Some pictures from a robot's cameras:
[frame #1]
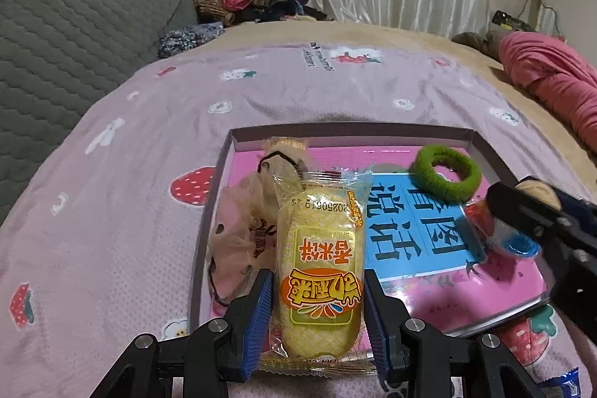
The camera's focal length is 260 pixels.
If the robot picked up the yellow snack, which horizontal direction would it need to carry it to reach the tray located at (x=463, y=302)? right
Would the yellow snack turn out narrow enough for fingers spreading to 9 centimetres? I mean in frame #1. yes
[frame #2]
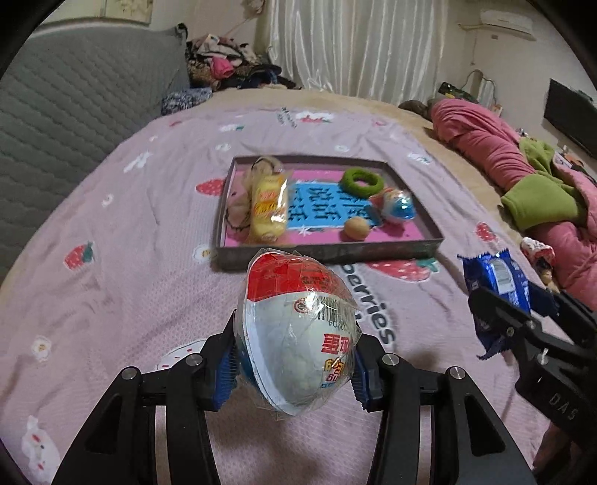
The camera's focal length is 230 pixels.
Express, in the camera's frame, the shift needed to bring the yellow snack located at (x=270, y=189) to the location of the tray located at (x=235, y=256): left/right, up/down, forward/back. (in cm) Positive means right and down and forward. [-3.8, 7.7, -0.6]
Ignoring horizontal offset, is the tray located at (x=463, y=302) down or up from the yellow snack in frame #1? down
